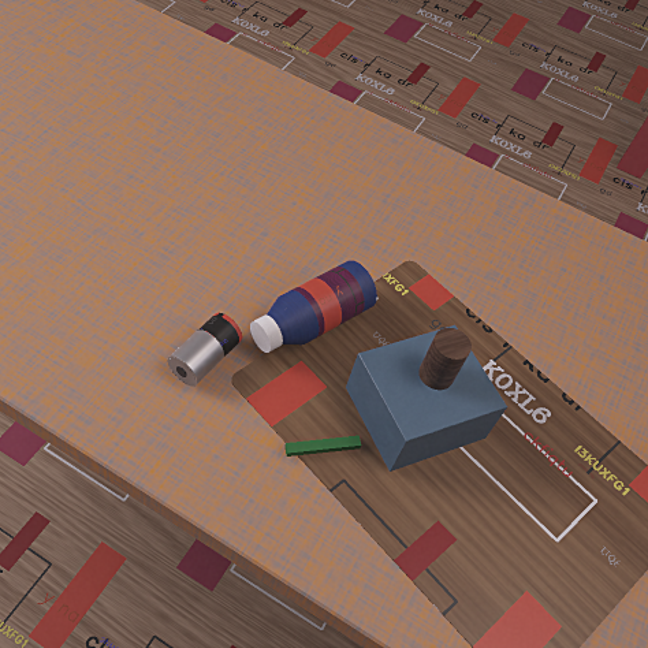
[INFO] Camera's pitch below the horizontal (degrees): 53
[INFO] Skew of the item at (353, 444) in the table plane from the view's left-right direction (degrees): 12
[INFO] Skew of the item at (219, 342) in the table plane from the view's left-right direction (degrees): 55
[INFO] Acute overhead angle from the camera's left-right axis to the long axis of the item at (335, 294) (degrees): 38
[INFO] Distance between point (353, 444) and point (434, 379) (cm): 9
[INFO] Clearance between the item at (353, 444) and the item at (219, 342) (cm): 9
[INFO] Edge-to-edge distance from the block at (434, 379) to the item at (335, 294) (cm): 5
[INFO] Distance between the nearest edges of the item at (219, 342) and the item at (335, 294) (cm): 1
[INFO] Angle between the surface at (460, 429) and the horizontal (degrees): 89
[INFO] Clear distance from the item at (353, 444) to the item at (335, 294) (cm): 8
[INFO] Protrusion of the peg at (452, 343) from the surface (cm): 5
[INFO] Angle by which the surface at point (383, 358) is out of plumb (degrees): 90
